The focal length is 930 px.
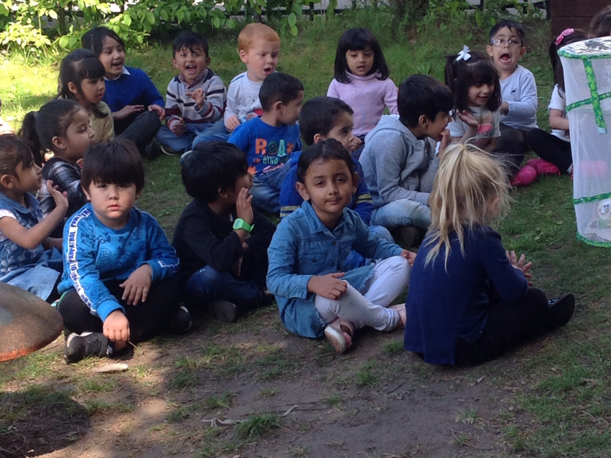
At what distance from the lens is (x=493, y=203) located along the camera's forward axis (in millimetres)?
3715

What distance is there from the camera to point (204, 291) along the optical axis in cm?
462

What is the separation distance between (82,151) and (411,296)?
219 centimetres

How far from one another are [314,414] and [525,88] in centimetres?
332

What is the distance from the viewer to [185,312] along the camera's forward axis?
4512mm

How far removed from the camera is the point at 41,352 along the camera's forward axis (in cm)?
445

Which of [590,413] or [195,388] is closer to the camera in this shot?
[590,413]

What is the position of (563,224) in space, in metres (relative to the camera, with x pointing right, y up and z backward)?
(1.46, 0.02, -5.21)

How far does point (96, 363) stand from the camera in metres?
4.31

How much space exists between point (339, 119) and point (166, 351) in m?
1.59

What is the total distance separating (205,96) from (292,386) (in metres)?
3.65

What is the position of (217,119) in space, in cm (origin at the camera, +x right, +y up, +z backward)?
(-67, 84, -717)

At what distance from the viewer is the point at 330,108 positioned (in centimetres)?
511

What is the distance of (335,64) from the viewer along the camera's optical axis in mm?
6362

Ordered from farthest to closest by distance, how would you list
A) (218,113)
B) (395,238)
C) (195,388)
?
(218,113)
(395,238)
(195,388)

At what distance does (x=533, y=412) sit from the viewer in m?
3.45

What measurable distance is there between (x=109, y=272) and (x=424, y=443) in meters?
1.78

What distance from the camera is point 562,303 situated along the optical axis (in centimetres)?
394

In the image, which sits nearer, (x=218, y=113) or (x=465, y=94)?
(x=465, y=94)

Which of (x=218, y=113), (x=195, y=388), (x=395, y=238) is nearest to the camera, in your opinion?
(x=195, y=388)

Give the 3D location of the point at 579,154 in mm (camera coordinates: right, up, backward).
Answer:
(1392, 381, -4664)

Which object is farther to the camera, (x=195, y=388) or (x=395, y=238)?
(x=395, y=238)

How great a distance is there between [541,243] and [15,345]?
9.75 ft
